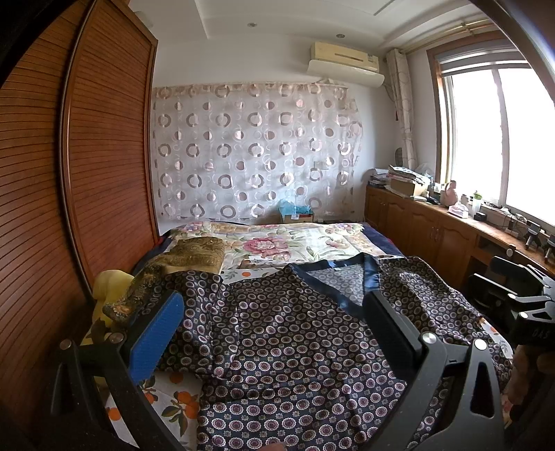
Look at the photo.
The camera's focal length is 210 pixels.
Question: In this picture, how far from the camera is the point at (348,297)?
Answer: approx. 0.40 metres

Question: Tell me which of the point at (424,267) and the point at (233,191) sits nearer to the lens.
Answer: the point at (424,267)

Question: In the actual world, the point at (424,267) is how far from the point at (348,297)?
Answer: approx. 0.27 metres

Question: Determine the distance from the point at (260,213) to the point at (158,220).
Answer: approx. 1.15 metres

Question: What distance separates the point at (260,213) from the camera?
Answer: approx. 2.27 metres

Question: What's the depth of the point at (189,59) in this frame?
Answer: approx. 1.62 metres

